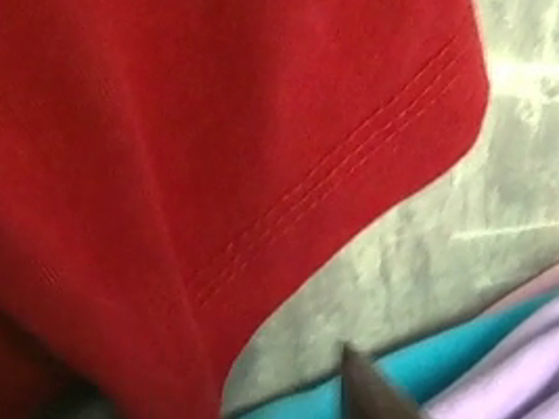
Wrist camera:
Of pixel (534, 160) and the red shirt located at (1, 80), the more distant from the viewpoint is pixel (534, 160).
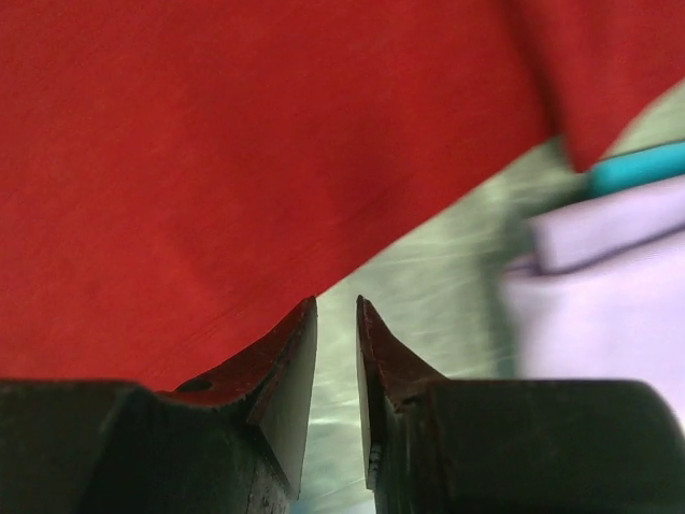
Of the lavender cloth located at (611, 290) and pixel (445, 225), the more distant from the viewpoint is pixel (445, 225).
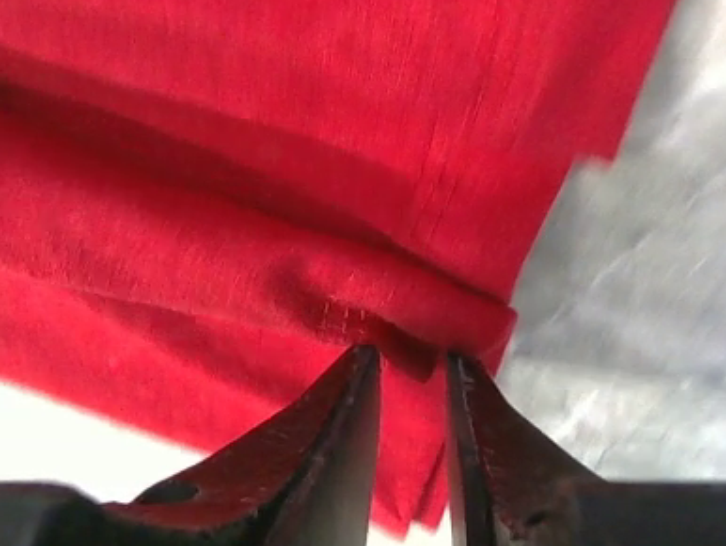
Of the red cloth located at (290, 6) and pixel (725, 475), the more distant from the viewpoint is pixel (725, 475).
